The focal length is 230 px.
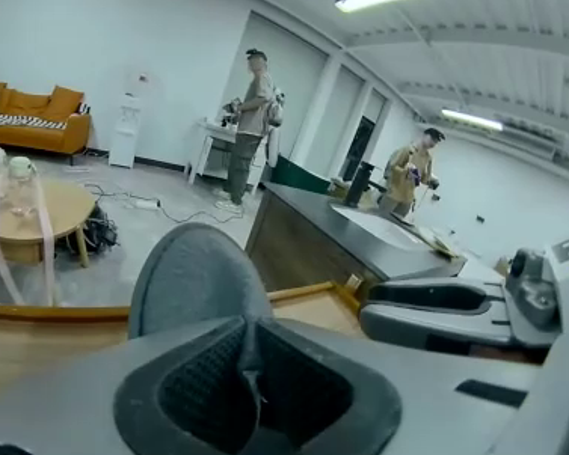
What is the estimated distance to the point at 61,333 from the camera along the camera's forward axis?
0.504 ft

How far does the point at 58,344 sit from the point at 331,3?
376.9 cm

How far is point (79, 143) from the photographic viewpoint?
1.870m

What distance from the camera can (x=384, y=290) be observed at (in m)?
0.201

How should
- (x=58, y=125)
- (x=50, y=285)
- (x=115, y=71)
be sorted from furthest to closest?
(x=115, y=71) → (x=58, y=125) → (x=50, y=285)

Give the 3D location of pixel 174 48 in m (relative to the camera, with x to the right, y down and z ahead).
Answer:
(-1.296, -2.223, 2.114)

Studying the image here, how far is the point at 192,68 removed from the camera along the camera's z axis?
2345 millimetres

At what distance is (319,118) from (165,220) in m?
3.132

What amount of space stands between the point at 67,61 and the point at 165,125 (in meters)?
1.519

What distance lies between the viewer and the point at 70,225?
0.546 metres

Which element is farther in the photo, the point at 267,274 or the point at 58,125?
the point at 58,125

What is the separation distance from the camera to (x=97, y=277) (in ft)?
3.025

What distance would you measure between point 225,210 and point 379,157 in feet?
13.033

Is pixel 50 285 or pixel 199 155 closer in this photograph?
pixel 50 285

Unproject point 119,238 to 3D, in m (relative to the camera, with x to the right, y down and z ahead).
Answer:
(-1.061, 0.092, 1.251)

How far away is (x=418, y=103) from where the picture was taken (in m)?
4.316

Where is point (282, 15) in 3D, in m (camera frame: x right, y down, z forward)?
(0.095, -3.030, 2.519)

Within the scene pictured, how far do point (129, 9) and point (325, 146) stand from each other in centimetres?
377.6

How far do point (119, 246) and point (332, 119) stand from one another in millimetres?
3984

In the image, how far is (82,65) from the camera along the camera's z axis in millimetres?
1642

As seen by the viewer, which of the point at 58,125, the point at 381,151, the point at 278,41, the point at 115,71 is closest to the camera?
the point at 58,125

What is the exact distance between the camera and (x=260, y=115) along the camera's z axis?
2.005 metres

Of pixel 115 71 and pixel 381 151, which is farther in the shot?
pixel 381 151
